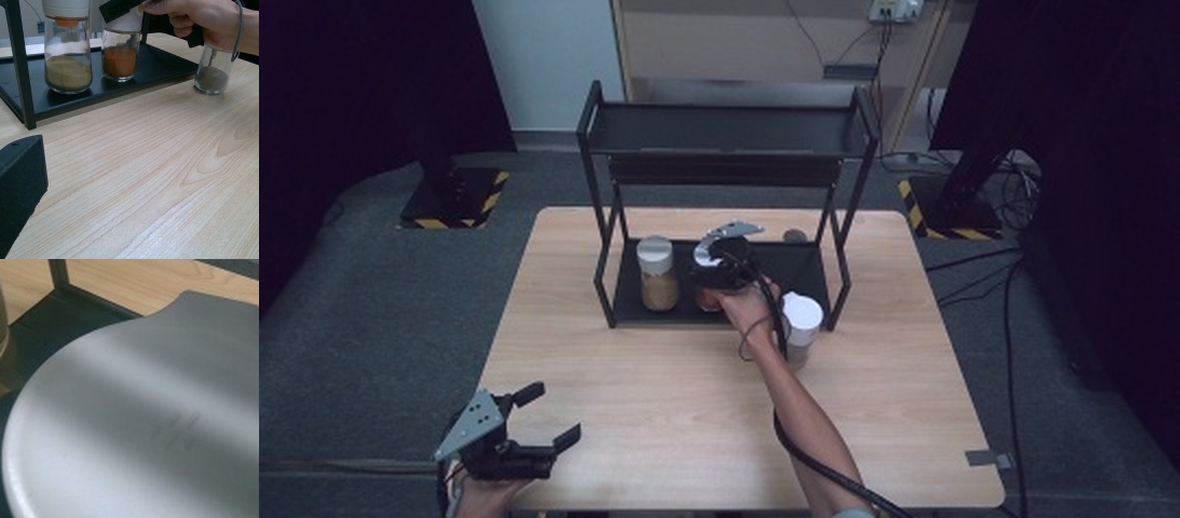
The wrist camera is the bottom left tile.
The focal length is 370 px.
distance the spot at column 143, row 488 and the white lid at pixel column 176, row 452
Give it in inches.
0.4 inches
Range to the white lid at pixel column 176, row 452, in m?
0.069 meters
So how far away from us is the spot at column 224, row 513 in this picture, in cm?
6.2 centimeters
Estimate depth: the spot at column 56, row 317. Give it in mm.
304 millimeters
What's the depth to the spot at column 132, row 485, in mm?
65 millimeters
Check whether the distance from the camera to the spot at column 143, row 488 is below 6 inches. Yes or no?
yes
